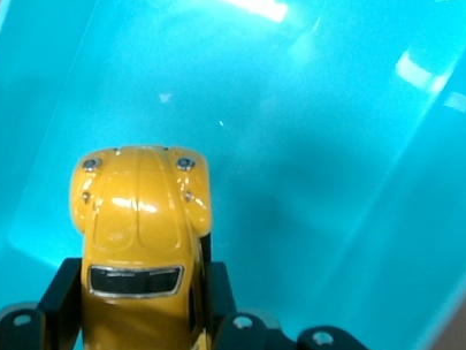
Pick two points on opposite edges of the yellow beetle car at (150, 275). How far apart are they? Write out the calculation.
Actual span ≈ 4.2 cm
Edges: (81, 275), (207, 275)
Apparent span = 207 - 81 = 126 px
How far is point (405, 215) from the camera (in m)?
0.26
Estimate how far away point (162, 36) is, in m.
0.29
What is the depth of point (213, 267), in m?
0.15
